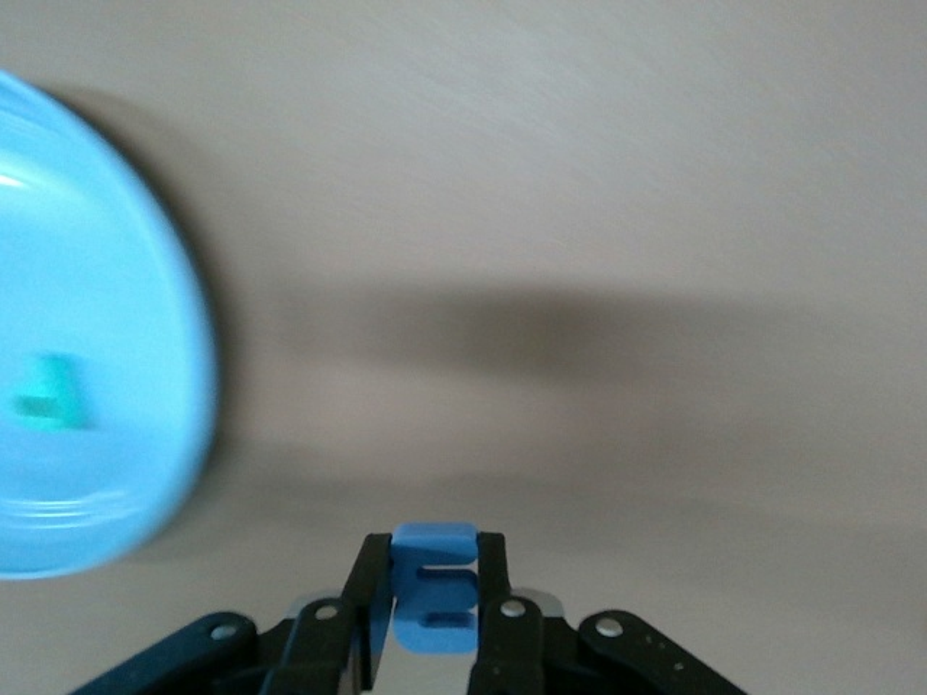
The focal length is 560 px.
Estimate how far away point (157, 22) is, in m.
0.192
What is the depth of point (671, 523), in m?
0.219
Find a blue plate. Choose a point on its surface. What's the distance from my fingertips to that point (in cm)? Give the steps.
Where the fingertips would meet: pixel (432, 566), depth ≈ 16.4 cm
Blue plate: pixel (107, 351), depth ≈ 22.0 cm
Ahead = object depth − fingertip depth = 22.0 − 16.4 = 5.6 cm
Right of the fingertips ≈ -13.2 cm
Down from the fingertips ≈ -6.3 cm
Straight-line distance = √(ahead² + right² + down²) = √(5.6² + (-13.2)² + (-6.3)²) = 15.7 cm
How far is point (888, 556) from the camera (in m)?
0.213
